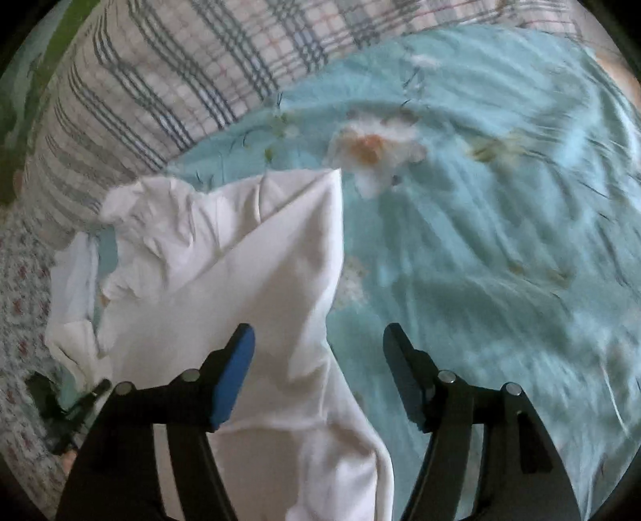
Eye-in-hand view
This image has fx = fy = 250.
Prompt: what depth is the teal floral bedsheet at (501, 241) at
No need to be exact.
Response: ~5 inches

Prompt: Quick one: depth of pixel (379, 239)? No need to be exact.
Response: ~7 inches

Prompt: which is deeper pixel (440, 254) or pixel (133, 170)
Response: Pixel (133, 170)

Prompt: what depth is pixel (182, 428) at
No need to be exact.
Response: ~2 inches

Prompt: Camera-to-pixel (444, 145) range? No need to be exact.
Response: ~7 inches

Prompt: Compute the depth of pixel (157, 213) in camera coordinates. No need to be exact.
Response: ~13 inches

